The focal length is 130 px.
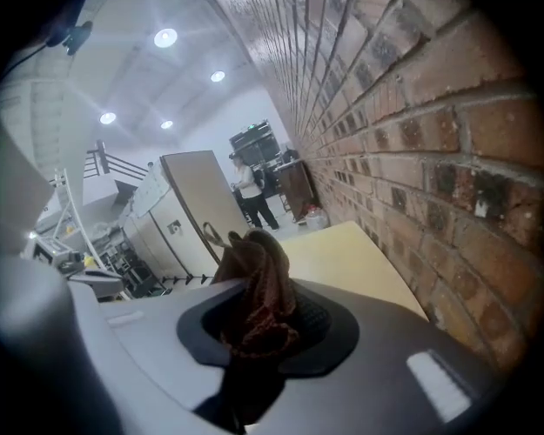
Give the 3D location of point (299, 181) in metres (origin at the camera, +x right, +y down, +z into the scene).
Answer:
(0.415, -0.537, 1.891)

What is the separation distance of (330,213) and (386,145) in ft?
3.873

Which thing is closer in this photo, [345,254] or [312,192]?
[345,254]

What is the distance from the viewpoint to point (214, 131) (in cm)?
454.1

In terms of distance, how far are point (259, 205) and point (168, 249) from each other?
1.820 meters

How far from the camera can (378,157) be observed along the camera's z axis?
8.77 inches

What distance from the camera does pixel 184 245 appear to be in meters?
1.697

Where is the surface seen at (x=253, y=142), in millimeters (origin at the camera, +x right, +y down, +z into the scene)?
(-744, -3062, 4865)

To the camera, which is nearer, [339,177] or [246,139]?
[339,177]

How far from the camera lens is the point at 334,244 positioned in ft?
1.551

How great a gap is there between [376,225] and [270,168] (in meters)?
5.327

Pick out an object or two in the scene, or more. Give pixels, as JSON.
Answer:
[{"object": "cloth", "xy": [255, 296]}]

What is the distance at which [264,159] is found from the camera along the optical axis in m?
5.133

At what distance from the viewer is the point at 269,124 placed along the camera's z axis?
4.493 metres

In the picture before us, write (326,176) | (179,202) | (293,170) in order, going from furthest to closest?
(293,170) → (179,202) → (326,176)

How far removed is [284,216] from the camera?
314.2 centimetres

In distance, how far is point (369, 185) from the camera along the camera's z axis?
0.315 m

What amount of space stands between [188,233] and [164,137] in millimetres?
5221
